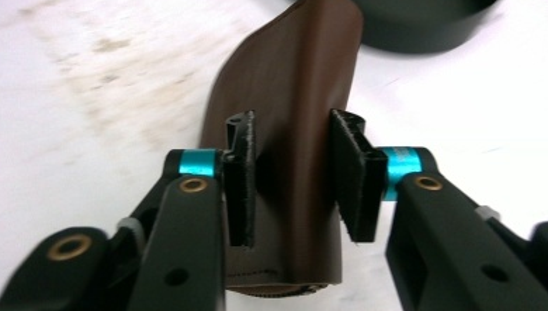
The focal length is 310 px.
the surface at (367, 80) distance from lens: 8.0 in
pixel of the pouch: (294, 111)
the surface at (174, 175) depth (from camera): 3.3 in
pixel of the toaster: not found
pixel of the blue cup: not in this picture
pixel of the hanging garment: not in frame
